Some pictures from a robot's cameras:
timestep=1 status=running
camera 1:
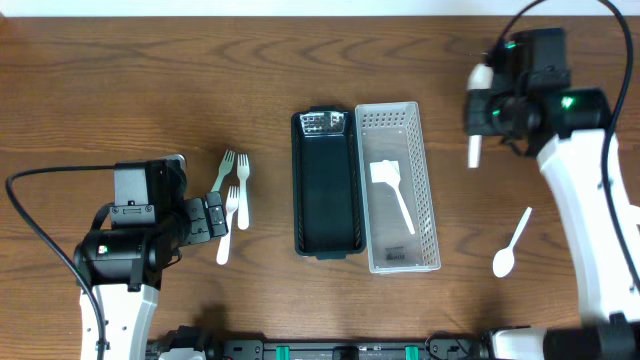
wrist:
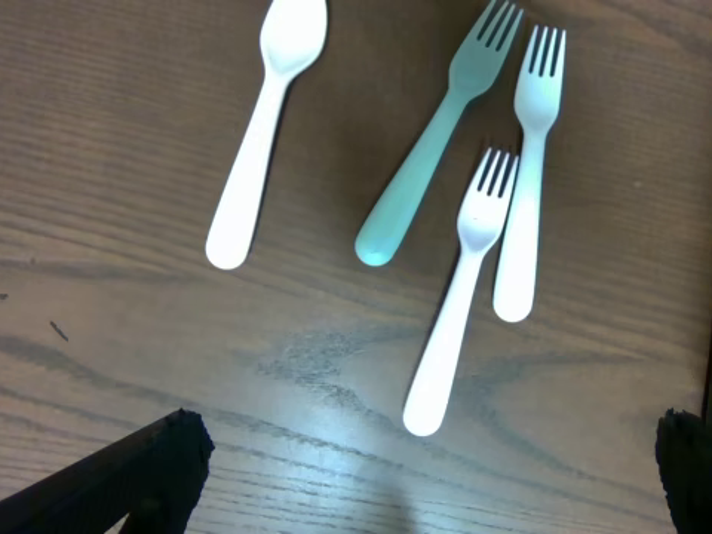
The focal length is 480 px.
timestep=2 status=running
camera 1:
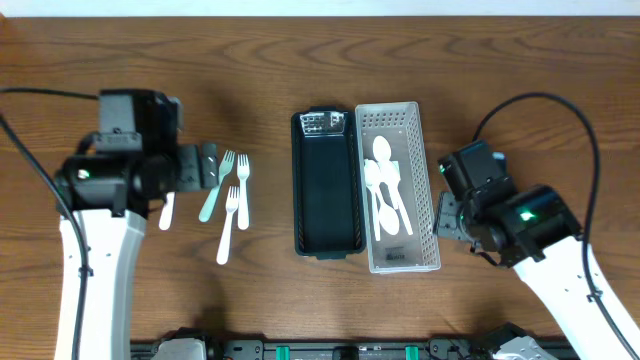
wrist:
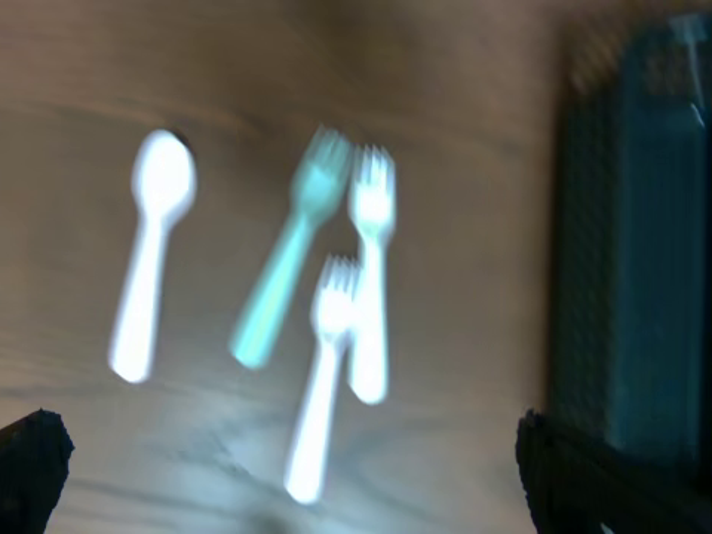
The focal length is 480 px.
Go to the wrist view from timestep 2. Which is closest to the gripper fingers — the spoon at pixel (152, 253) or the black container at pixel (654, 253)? the spoon
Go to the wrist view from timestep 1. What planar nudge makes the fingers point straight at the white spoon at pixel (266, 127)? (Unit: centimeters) left: 9 cm / up: 3 cm
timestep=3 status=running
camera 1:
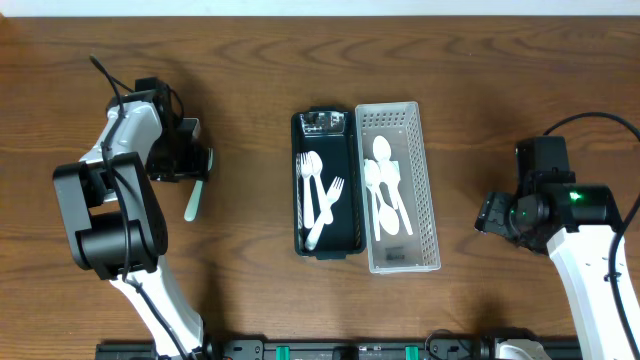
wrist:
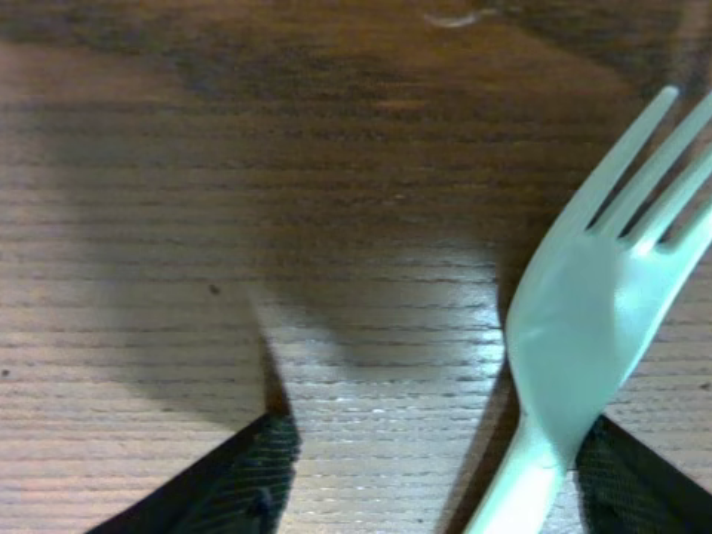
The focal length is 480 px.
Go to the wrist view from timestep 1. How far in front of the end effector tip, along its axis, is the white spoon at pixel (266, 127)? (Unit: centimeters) ~20 cm
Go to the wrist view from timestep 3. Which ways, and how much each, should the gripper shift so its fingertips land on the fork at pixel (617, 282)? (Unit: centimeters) right: 3 cm / up: 4 cm / back: 0 cm
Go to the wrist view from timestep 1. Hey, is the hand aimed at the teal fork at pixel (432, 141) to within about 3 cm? yes
